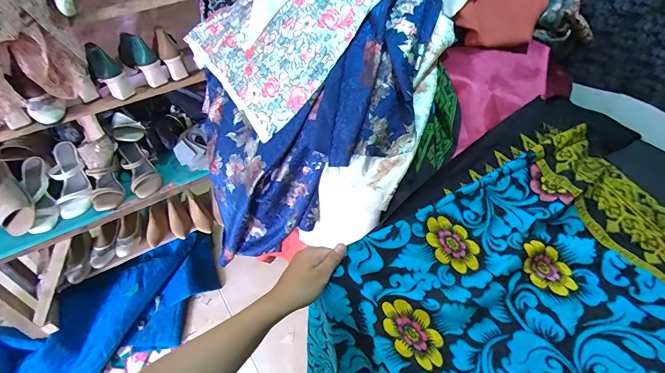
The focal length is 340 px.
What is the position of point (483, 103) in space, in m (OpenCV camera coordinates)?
(0.281, -0.155, 0.658)

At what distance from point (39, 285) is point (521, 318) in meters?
1.537

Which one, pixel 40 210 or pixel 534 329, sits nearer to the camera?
pixel 534 329

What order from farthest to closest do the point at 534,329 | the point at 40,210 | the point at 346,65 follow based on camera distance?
the point at 40,210 → the point at 346,65 → the point at 534,329

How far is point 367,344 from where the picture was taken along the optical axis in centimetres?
44.1

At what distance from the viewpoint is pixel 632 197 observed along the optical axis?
23.00 inches

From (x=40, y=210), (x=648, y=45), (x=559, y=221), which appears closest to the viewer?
(x=559, y=221)

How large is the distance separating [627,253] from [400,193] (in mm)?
349

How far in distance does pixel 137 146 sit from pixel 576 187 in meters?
1.131

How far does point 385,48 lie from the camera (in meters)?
0.640

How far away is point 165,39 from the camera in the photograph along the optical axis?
91.3cm

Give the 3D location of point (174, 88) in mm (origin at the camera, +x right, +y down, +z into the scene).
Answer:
(-465, -290, 978)

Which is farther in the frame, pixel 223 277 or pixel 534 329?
pixel 223 277

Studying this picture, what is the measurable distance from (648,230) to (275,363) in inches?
45.47

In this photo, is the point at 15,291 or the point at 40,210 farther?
the point at 15,291

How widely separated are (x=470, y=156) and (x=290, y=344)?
103.3 centimetres

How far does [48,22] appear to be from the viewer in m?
0.717

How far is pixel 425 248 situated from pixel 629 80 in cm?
79.0

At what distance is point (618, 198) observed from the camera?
59.3cm

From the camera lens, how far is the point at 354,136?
0.656m

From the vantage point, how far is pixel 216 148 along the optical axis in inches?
31.11

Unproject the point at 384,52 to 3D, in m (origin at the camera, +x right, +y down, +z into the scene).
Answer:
(0.094, -0.249, 0.642)

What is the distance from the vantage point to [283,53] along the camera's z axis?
2.297 feet
